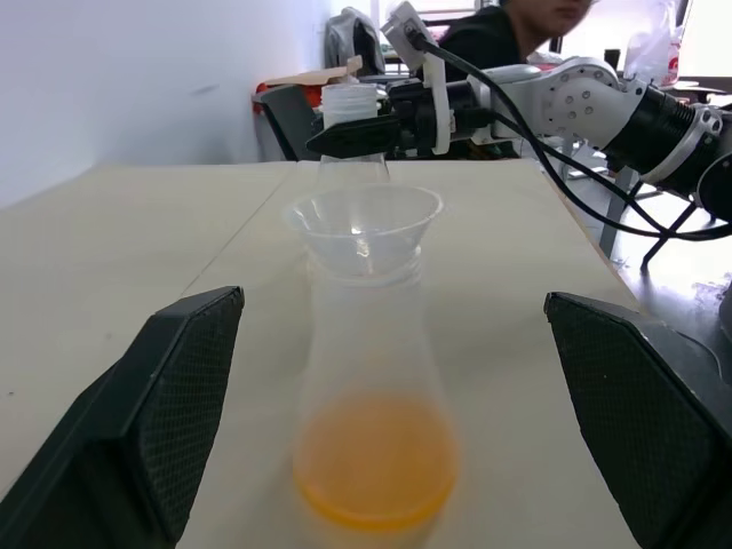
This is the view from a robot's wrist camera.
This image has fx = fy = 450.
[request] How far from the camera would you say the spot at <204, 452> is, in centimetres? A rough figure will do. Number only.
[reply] 8
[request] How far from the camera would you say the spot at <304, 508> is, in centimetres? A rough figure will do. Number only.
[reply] 20
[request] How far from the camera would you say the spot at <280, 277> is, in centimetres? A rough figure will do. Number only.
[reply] 42
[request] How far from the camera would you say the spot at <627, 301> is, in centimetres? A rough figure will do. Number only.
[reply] 34
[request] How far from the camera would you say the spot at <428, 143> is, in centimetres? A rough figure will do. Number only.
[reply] 32
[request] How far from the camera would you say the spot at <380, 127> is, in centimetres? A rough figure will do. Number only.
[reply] 31
